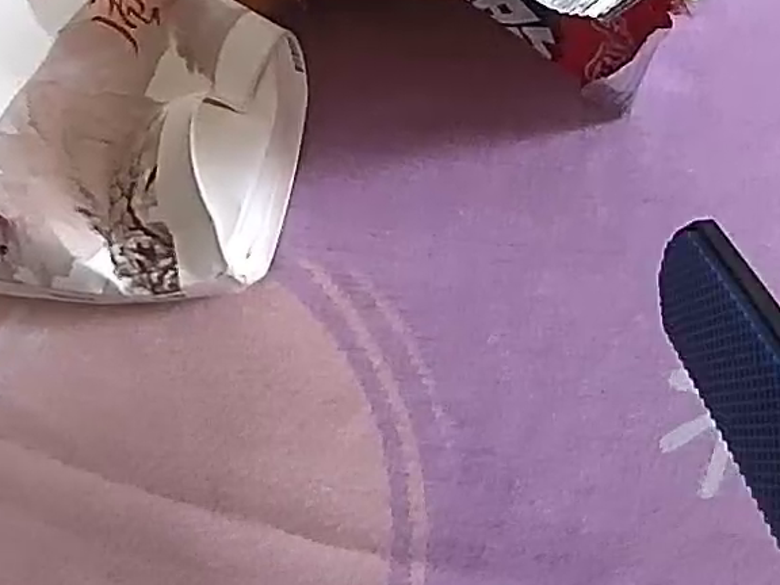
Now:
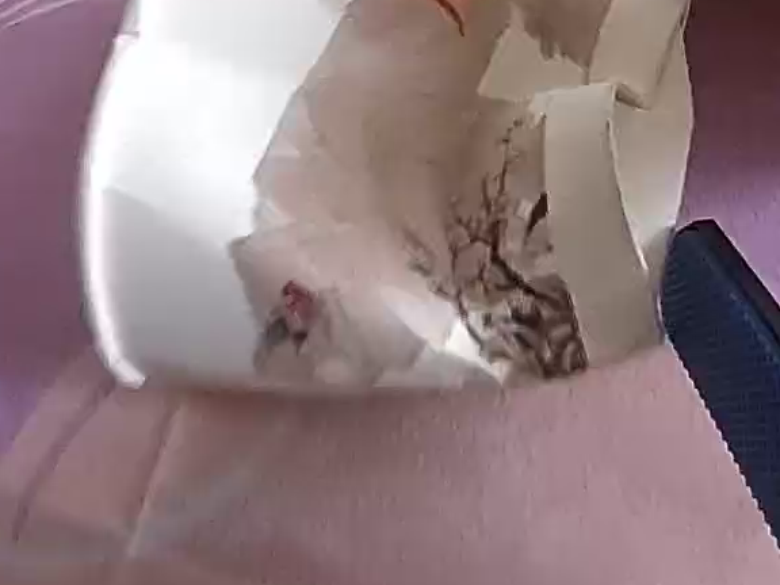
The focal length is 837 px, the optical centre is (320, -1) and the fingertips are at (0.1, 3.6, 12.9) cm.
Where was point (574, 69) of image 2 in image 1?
[204, 80]
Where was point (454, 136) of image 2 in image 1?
[125, 124]
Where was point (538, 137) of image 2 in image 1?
[160, 127]
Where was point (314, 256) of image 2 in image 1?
[12, 197]
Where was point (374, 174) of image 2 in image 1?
[64, 147]
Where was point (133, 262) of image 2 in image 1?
out of view
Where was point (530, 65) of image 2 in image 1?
[179, 77]
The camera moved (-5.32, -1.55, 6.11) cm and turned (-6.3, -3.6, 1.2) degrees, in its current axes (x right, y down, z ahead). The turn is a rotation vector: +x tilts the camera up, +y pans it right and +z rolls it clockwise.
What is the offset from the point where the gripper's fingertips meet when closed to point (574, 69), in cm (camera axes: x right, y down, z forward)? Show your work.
In image 1: (204, 80)
Lens distortion: small
With the camera's turn undone = (204, 80) rotated by (6.3, 3.6, -1.2) degrees = (258, -11)
Parallax in x = 258 - 574 = -316 px
Pixels from centre = 258 - 320 = -62 px
Depth = (focal length * move right - pixels from centre * move ahead) / parallax = (837 * (-5.32) - (-62) * 6.11) / (-316) = (-4452.84 - (-378.82)) / (-316) = -4074.02 / (-316) = 12.9 cm
Right of the camera ~ 4.1 cm
Down from the camera ~ 1.1 cm
From the fingertips = (right, down, depth) - fingertips = (4.1, 1.1, 12.9) - (0.1, 3.6, 12.9) = (4.0, -2.5, 0.0) cm
Would closing now pinch that exact spot? no
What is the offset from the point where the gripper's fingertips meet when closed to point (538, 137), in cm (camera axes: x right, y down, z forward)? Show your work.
In image 1: (160, 127)
Lens distortion: small
With the camera's turn undone = (160, 127) rotated by (6.3, 3.6, -1.2) degrees = (217, 36)
Parallax in x = 217 - 538 = -321 px
Pixels from centre = 217 - 320 = -103 px
Depth = (focal length * move right - pixels from centre * move ahead) / parallax = (837 * (-5.32) - (-103) * 6.11) / (-321) = (-4452.84 - (-629.33)) / (-321) = -3823.51 / (-321) = 11.9 cm
Right of the camera = (x - centre x) * depth / focal length = (538 - 320) * 11.9 / 837 = 3.1 cm
Down from the camera = (y - centre y) * depth / focal length = (137 - (-1)) * 11.9 / 837 = 2.0 cm
From the fingertips = (right, down, depth) - fingertips = (3.1, 2.0, 11.9) - (0.1, 3.6, 12.9) = (3.0, -1.6, -1.0) cm
Would closing now pinch that exact spot? no
